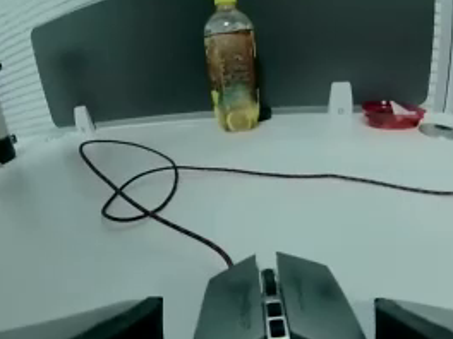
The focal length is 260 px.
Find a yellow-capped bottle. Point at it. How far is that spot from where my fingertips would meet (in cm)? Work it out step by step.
Where the fingertips would meet: at (245, 296), depth ≈ 10.7 cm
Yellow-capped bottle: at (230, 62), depth ≈ 34.6 cm
Forward = object depth − fingertip depth = 34.6 − 10.7 = 23.9 cm
Right of the fingertips ≈ -3.6 cm
Down from the fingertips ≈ -21.3 cm
Straight-line distance = √(forward² + right² + down²) = √(23.9² + (-3.6)² + (-21.3)²) = 32.2 cm
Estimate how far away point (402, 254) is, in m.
0.152
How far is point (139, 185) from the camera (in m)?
0.263
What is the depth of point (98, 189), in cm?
26.4
